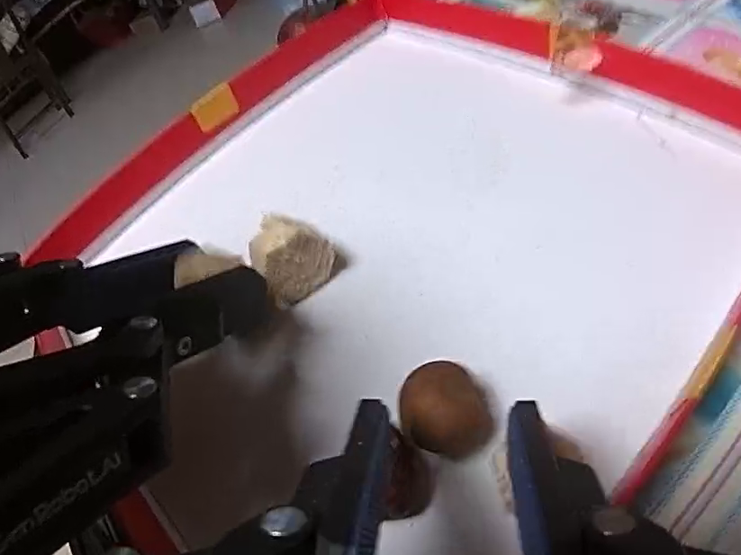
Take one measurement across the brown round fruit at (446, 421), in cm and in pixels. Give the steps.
Physical size: about 2.8 cm
Edges: (425, 363), (460, 457)
Size in the image = sqrt((460 - 425)^2 + (457 - 363)^2) = 100 px
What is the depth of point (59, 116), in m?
2.604
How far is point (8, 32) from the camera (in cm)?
214.5
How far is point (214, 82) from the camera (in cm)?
217.7
